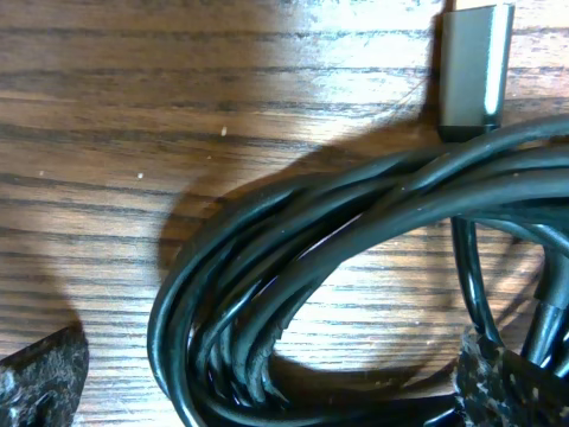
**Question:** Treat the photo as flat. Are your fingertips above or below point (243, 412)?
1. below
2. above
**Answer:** 2

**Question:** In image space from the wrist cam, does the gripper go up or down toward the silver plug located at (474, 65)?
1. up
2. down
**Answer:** 1

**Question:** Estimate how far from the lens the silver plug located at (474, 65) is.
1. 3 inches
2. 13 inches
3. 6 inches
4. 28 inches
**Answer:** 1

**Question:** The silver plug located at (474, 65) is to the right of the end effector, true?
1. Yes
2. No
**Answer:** 1

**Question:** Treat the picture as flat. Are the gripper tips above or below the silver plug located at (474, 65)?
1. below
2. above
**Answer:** 1

